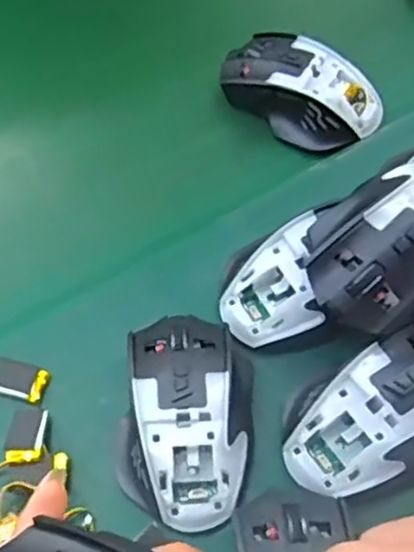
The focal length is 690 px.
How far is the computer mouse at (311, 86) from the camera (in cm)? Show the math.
Edge pixels: (241, 45), (366, 137)
Actual size ≈ 10.9 cm
Size in the image = sqrt((366 - 241)^2 + (137 - 45)^2) = 155 px
Depth = focal length * actual size / size in the image = 690 * 10.9 / 155 = 48.5 cm
